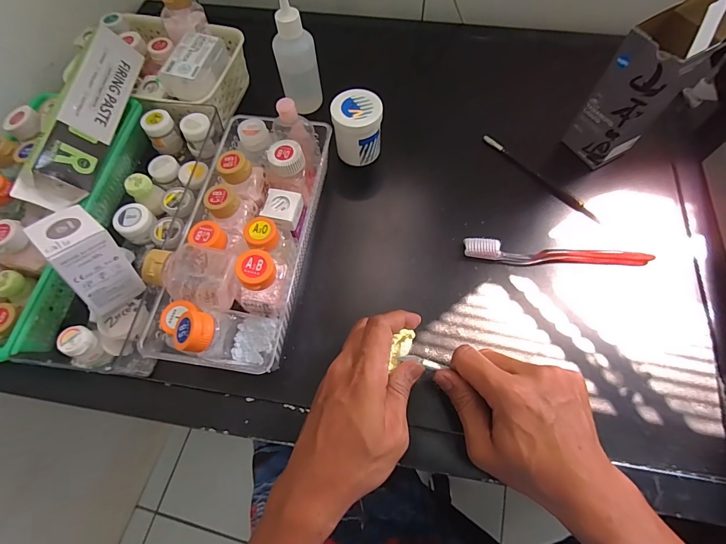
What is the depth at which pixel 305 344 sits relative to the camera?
357 mm

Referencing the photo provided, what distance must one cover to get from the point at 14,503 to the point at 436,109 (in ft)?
3.054

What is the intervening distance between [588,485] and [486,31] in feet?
1.892

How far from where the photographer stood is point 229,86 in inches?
18.13

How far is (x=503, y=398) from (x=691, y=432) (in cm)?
19.1

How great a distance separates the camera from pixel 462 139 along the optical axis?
0.617 meters

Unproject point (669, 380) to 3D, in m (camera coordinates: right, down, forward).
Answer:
(0.277, 0.099, 0.337)

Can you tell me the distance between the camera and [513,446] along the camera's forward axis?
0.264 metres

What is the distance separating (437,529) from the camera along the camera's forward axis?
45.0 centimetres

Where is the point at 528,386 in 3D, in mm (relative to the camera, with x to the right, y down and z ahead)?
(120, 83, 269)

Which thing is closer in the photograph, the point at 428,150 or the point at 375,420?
the point at 375,420

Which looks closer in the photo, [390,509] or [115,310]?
[115,310]

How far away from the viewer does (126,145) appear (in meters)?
0.416

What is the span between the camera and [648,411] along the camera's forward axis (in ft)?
1.067

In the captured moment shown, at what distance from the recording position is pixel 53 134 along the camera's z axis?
1.151 feet

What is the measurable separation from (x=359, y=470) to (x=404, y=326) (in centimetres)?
11.5

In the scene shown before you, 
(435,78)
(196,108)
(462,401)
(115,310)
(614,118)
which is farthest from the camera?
(435,78)

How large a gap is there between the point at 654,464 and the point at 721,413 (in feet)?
0.264

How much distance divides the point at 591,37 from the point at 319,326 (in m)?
0.500

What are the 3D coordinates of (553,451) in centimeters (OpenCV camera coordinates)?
(13.3, 12.5, 25.9)

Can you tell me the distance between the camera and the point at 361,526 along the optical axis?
1.327 feet

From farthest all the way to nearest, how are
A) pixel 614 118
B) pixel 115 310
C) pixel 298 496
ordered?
1. pixel 614 118
2. pixel 115 310
3. pixel 298 496

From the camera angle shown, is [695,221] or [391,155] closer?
[695,221]
